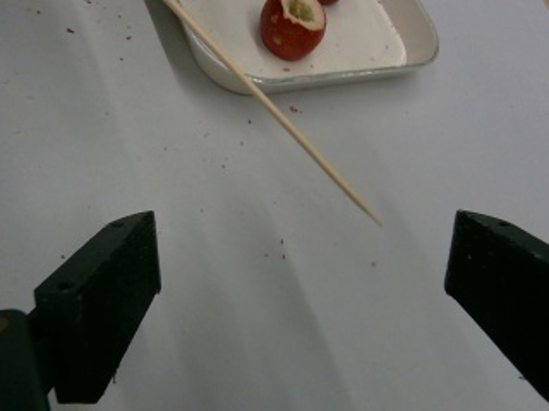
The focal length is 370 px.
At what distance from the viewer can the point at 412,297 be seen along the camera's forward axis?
0.166 m

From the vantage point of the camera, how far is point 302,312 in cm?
14.3

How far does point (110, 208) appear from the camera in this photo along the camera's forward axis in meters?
0.127

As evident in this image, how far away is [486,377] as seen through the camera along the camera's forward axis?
167mm

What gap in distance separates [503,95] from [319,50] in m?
0.149

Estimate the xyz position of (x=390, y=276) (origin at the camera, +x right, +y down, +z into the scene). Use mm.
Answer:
(51, 31, 165)

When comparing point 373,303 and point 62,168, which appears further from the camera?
point 373,303

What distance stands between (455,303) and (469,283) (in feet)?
0.316

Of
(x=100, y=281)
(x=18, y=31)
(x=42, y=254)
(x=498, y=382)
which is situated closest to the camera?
(x=100, y=281)

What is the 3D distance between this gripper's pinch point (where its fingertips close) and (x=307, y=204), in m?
0.050

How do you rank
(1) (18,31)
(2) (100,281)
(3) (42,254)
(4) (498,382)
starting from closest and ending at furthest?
(2) (100,281) < (3) (42,254) < (1) (18,31) < (4) (498,382)

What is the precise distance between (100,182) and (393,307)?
0.127 meters

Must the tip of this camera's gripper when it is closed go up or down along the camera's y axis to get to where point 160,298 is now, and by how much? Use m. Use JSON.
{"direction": "down", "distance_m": 0.025}

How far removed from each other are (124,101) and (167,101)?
0.017m

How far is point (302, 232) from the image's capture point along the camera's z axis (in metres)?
0.155

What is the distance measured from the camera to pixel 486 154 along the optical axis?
226 millimetres

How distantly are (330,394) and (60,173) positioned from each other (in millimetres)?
123

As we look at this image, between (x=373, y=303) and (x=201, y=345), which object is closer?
(x=201, y=345)

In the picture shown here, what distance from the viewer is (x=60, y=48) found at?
0.140 m

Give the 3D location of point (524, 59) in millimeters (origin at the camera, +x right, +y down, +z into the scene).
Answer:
(193, -114, 289)

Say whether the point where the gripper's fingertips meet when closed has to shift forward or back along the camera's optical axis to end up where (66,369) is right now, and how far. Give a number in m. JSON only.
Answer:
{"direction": "back", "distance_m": 0.052}

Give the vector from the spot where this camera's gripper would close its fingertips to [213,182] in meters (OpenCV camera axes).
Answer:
(-0.031, -0.016, 0.034)

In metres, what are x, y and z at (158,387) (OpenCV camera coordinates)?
(-0.036, 0.056, 0.114)

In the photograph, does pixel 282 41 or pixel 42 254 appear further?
pixel 282 41

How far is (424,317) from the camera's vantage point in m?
0.165

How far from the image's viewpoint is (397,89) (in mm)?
213

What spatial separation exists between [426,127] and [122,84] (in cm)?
16.0
